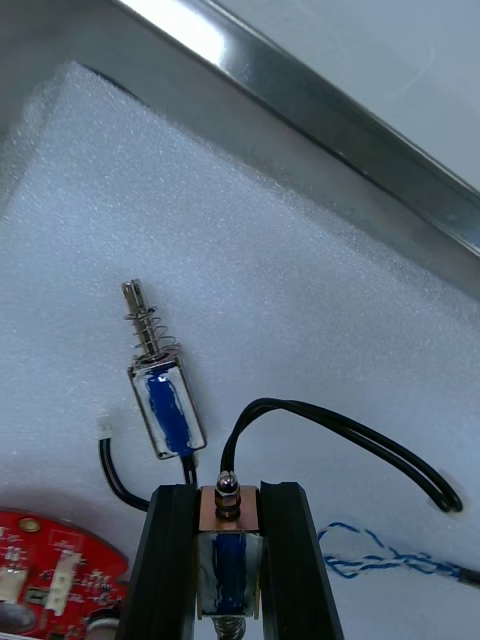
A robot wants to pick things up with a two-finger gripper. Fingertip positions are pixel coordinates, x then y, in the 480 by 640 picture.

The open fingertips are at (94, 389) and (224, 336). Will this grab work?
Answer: Yes

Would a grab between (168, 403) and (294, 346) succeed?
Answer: No

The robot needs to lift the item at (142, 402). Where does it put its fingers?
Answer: [[108, 402], [227, 370]]

